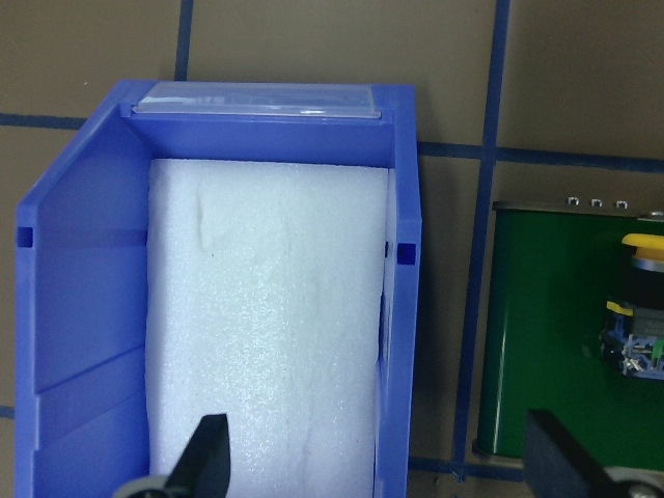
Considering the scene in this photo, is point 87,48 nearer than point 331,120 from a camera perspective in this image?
No

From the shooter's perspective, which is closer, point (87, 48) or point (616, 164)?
point (616, 164)

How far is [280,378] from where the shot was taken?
1.100 ft

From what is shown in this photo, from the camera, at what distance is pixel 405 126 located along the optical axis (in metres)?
0.280

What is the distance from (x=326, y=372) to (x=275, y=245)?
0.313 ft

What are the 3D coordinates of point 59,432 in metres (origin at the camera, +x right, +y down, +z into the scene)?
(-0.150, 0.099, 0.262)

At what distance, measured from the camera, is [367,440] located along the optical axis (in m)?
0.332

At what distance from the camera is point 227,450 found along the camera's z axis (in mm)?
146

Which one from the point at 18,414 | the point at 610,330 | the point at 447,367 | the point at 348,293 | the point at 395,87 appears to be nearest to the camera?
the point at 18,414

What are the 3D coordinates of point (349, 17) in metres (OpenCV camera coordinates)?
(0.011, -0.175, 0.359)

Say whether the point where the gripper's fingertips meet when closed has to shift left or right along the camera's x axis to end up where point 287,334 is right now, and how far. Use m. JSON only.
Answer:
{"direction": "left", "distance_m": 0.045}

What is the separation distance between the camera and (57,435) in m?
0.260

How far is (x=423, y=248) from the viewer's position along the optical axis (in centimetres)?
35.8

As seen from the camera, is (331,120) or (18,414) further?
(331,120)

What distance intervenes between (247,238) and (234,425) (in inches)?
5.21

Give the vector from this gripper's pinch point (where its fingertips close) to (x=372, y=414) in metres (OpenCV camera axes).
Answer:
(0.014, 0.055, 0.171)

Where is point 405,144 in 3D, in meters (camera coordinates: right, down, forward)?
(0.039, -0.059, 0.266)

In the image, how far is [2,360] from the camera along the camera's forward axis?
387 mm

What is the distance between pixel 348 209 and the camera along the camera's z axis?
0.332 meters

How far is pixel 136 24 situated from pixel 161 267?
19.2cm

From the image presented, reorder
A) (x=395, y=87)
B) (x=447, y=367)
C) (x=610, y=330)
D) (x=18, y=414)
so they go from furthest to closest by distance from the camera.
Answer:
(x=447, y=367), (x=395, y=87), (x=610, y=330), (x=18, y=414)

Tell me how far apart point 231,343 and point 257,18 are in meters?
0.244

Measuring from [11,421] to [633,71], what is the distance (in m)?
0.549

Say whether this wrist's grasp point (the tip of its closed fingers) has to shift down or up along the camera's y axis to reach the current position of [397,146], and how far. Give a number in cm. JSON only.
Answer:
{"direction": "up", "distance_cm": 11.5}

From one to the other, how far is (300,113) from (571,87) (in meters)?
0.201

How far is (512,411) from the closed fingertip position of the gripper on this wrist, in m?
0.161

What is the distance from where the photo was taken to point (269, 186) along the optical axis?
0.337 m
